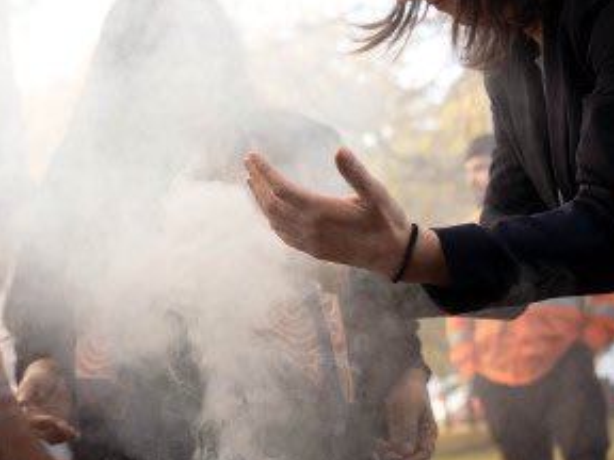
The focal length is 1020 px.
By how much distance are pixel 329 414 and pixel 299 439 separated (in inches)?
5.2

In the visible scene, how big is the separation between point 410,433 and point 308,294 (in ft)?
2.19

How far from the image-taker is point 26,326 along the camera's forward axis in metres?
3.41

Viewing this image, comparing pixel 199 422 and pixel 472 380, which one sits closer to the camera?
pixel 199 422

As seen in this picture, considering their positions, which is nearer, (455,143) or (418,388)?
(418,388)

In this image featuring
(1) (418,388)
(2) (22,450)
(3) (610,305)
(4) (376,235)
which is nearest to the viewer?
(4) (376,235)

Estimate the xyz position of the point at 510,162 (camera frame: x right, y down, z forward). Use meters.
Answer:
(0.52, -0.17, 2.68)

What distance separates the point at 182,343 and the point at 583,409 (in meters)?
4.79

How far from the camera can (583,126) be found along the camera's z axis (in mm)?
1884

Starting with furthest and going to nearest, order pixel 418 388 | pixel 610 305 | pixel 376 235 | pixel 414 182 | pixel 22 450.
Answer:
1. pixel 414 182
2. pixel 610 305
3. pixel 418 388
4. pixel 22 450
5. pixel 376 235

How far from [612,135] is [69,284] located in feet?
7.02

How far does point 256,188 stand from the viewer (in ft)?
6.37

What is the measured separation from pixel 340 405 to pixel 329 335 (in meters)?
0.22

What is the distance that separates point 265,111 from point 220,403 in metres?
1.25

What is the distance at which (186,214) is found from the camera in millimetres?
3369

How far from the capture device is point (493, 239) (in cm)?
182

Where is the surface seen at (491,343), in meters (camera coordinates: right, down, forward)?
(1.28, 0.79, 7.34)

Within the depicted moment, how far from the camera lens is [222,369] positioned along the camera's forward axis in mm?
3068

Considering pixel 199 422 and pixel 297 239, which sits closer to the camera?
pixel 297 239

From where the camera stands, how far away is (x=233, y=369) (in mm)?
3067

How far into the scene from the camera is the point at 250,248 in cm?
324

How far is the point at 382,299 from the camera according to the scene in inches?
109

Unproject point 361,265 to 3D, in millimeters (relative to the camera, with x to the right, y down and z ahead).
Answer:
(97, 63, 1877)
